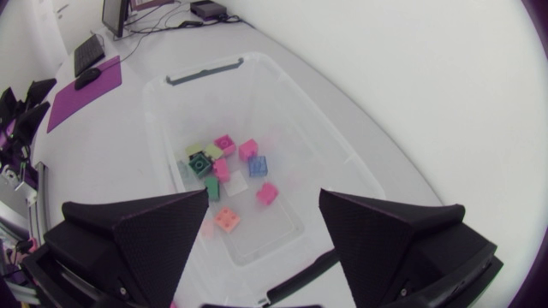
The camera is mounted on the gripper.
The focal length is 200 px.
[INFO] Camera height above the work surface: 32.8 cm
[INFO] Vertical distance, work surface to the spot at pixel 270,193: 2.5 cm
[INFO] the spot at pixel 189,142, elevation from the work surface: 3.0 cm
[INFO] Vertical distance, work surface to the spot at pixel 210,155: 3.3 cm
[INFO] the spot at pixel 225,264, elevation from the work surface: 0.0 cm
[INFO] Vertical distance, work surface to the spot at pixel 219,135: 2.3 cm
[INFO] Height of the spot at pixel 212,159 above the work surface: 3.1 cm
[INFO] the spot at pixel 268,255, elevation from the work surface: 0.0 cm
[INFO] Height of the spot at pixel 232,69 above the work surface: 15.6 cm
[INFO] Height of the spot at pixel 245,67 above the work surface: 15.6 cm
